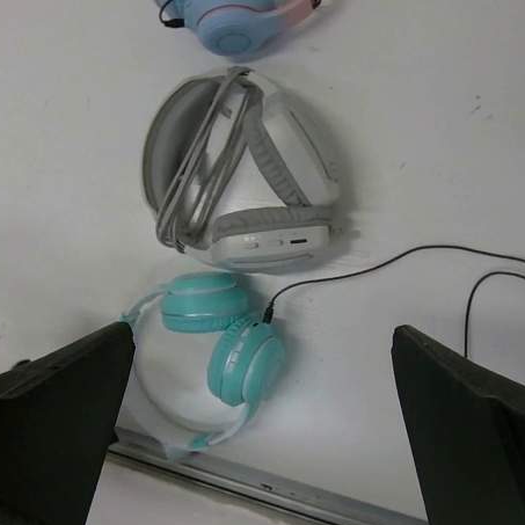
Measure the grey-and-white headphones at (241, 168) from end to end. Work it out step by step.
Physical span ~ 19.7 cm
Endpoints: (241, 67), (241, 270)
Apparent span = 270 - 67 = 203 px
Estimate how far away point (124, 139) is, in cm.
53.0
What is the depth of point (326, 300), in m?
0.467
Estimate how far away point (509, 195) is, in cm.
41.4
